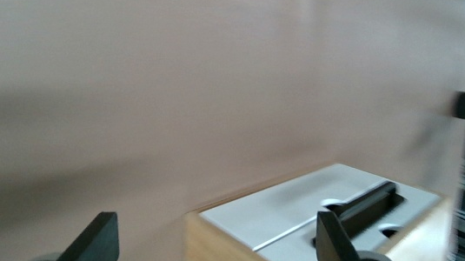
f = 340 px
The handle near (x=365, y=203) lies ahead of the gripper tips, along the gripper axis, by 26 centimeters.
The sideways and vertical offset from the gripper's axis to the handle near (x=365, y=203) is 17 centimeters right and 10 centimeters down.
